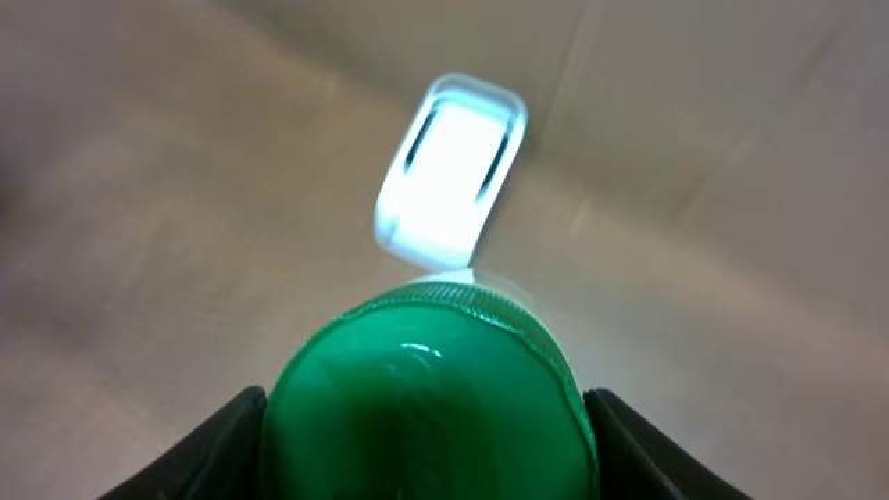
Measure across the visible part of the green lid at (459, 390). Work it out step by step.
Actual size ≈ 5.5 cm
Opposite edges: (272, 390), (577, 390)
Size in pixels = 577 - 272 = 305 px
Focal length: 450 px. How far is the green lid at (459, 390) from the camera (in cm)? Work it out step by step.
Distance from the camera = focal length · actual size / size in pixels = 450 · 5.5 / 305 = 8.1 cm
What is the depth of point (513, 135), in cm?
36.5
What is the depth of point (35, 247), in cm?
40.4
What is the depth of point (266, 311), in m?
0.38
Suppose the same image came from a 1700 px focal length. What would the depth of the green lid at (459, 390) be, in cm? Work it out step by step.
Distance from the camera = focal length · actual size / size in pixels = 1700 · 5.5 / 305 = 30.7 cm
